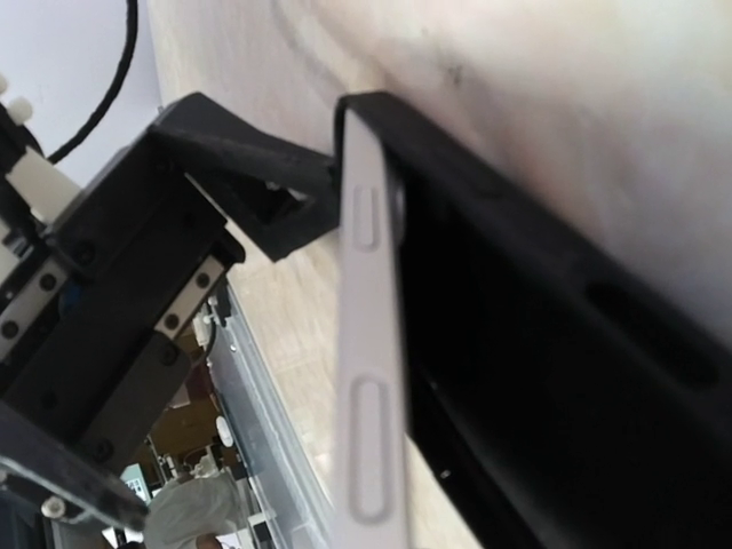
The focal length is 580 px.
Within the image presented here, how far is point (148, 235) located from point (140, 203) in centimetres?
1.4

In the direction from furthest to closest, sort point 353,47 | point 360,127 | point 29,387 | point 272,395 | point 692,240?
point 272,395 → point 29,387 → point 353,47 → point 360,127 → point 692,240

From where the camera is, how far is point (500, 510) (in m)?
0.11

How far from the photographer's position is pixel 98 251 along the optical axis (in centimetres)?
17.9

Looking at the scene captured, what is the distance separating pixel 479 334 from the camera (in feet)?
0.34

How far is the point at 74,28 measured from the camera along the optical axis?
0.58m

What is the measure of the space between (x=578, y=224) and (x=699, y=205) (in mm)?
23

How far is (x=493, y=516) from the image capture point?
11.4cm

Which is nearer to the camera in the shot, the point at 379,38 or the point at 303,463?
the point at 379,38

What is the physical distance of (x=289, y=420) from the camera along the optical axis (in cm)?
39.9

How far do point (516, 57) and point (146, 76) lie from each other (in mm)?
663

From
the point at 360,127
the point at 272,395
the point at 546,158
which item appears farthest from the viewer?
the point at 272,395

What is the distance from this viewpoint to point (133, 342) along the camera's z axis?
7.71 inches

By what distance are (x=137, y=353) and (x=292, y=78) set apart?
0.11 meters

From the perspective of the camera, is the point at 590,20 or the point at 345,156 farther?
the point at 345,156

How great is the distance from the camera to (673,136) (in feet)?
0.22

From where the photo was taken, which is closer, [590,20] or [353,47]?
[590,20]

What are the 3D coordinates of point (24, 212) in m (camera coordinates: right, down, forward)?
(-0.109, -0.020, 0.173)

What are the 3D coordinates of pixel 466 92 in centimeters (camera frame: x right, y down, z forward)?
(2.0, -3.5, 10.7)

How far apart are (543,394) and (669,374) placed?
2.8 cm

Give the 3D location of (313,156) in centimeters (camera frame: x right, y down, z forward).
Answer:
(-1.2, -3.2, 15.4)

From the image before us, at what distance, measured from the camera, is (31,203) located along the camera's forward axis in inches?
6.77

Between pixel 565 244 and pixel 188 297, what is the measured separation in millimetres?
163
